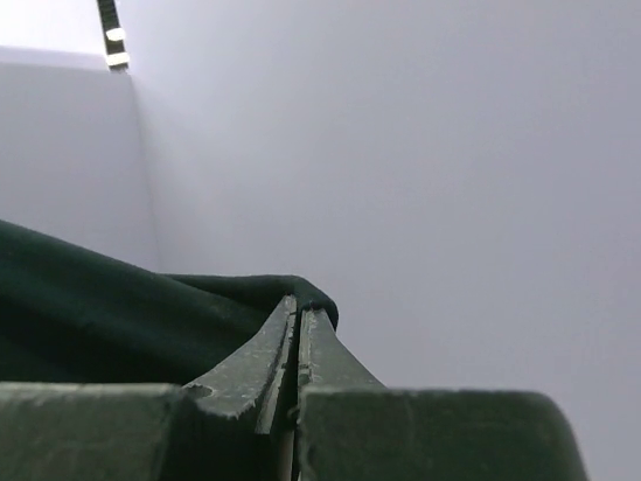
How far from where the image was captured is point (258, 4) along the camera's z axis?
807 mm

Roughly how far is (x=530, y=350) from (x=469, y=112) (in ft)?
1.17

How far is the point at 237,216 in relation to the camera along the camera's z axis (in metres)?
0.93

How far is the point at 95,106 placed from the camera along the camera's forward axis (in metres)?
0.96

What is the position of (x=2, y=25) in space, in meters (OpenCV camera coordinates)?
(-0.715, -0.485, 1.026)

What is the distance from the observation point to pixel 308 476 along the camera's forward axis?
3.0 cm

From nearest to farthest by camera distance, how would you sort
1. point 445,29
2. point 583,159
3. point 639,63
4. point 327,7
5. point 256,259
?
1. point 639,63
2. point 583,159
3. point 445,29
4. point 327,7
5. point 256,259

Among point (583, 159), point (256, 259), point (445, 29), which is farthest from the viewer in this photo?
point (256, 259)

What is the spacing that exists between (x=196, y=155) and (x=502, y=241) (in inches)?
24.77

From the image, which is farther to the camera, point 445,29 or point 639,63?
point 445,29

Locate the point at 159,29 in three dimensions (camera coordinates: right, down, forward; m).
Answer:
(-0.333, -0.435, 0.947)

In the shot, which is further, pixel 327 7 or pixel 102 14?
pixel 102 14

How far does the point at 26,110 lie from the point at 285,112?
49.2cm

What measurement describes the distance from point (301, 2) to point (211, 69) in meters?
0.23

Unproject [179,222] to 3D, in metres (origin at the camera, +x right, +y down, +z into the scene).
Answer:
(-0.320, -0.041, 1.035)

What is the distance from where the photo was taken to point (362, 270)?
0.80m

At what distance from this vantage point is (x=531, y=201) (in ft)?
2.02

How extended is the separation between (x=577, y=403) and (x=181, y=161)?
85.4 cm

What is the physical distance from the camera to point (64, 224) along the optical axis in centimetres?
91.8

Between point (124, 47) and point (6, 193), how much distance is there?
1.397ft

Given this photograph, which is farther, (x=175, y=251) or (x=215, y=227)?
(x=175, y=251)

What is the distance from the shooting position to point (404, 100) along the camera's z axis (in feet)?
2.29

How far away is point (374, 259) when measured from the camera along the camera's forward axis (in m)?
0.78
